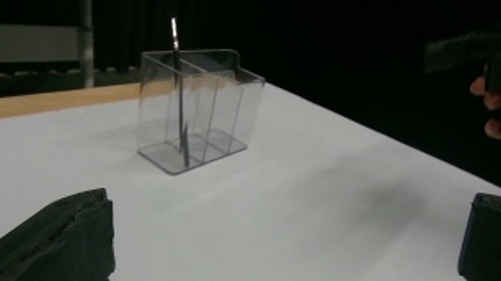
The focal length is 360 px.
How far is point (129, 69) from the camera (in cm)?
240.9
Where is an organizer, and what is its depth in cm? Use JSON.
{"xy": [201, 97], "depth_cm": 32.6}
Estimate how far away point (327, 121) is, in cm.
58.8
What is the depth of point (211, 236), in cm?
29.0
